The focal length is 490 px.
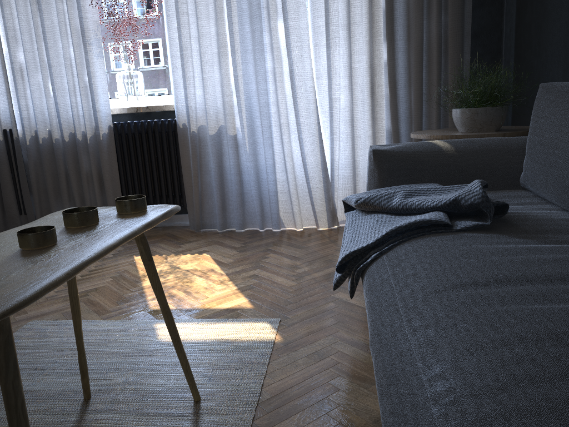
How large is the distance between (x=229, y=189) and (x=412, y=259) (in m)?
2.18

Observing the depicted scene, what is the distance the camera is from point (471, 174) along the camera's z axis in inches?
73.8

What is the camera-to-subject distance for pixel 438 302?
36.2 inches

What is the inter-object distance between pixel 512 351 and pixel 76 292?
1.01 m

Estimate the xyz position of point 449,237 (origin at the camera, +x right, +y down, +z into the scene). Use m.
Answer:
(0.42, 0.04, 1.25)

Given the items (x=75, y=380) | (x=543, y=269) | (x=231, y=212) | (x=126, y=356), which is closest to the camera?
(x=543, y=269)

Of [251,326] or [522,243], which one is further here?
[251,326]

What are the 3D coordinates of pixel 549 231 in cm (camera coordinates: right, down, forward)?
(68, 2, 126)

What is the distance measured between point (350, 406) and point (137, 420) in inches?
21.8

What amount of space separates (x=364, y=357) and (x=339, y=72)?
6.43 ft

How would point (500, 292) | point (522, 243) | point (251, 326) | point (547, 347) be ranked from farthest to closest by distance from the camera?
point (251, 326) → point (522, 243) → point (500, 292) → point (547, 347)

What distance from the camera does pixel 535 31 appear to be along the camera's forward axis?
2540mm

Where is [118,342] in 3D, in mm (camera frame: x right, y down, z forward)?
(-580, 423, 1717)

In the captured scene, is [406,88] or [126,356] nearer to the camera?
[126,356]

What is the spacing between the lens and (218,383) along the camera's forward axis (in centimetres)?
142

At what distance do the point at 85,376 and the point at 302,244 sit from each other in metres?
1.63

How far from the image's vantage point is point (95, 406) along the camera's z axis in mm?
1343

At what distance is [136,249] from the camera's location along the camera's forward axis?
293cm

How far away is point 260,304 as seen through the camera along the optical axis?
1.99 m

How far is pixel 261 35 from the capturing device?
2944mm

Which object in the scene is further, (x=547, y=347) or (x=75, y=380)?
(x=75, y=380)

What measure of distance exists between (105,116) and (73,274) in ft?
8.90

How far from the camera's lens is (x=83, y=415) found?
1.31 metres
